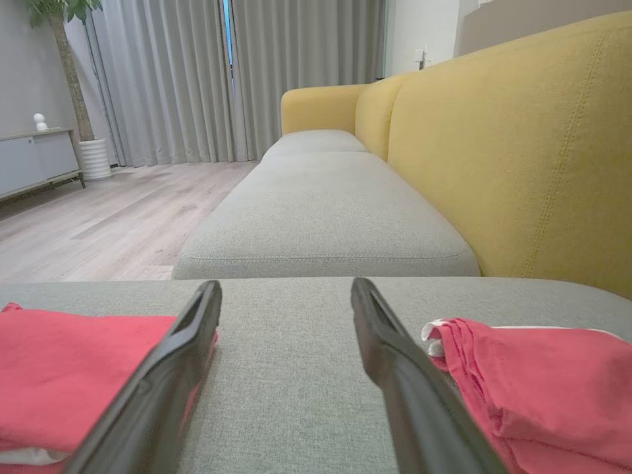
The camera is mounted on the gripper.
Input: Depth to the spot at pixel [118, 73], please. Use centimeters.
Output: 328 cm
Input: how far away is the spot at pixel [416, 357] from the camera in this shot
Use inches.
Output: 3 in
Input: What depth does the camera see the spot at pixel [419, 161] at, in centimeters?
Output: 103 cm
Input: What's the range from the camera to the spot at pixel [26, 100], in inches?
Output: 95 in
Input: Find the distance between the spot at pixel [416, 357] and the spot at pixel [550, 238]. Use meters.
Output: 0.53 m
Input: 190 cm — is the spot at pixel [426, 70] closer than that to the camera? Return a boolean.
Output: true
